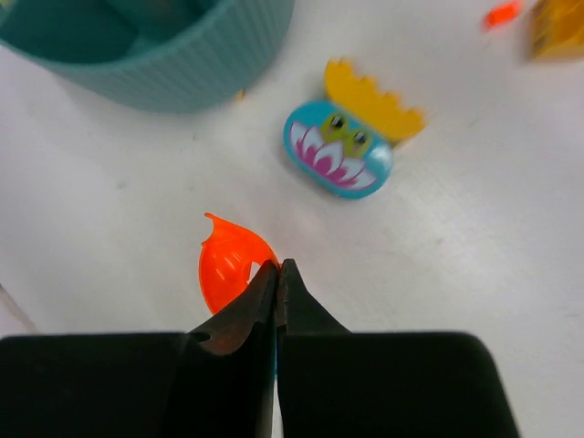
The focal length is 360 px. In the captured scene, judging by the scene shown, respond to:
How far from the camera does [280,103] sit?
0.753 feet

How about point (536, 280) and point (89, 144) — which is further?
point (89, 144)

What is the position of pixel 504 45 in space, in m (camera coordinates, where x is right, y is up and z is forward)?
(0.127, 0.106, 0.215)

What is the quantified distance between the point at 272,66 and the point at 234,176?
0.075 m

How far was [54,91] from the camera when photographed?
245 millimetres

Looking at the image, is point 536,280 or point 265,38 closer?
point 265,38

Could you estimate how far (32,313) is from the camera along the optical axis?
0.250 m

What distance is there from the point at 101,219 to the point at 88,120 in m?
0.068

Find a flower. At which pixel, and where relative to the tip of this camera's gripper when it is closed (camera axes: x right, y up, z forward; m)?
(339, 151), offset (0.030, 0.057, 0.047)

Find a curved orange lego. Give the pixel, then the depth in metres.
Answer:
[229, 265], 0.166 metres

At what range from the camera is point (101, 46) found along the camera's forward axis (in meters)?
0.209

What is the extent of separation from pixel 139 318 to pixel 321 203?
145mm

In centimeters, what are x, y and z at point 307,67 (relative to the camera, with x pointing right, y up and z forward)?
(0.8, 9.7, 22.7)

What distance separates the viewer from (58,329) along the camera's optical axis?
9.76 inches

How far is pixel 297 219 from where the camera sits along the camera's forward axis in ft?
0.754

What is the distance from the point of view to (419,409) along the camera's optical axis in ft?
0.097

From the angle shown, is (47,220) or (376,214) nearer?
(376,214)

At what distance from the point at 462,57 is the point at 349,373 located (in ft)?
0.784

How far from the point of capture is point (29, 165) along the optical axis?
0.248 m
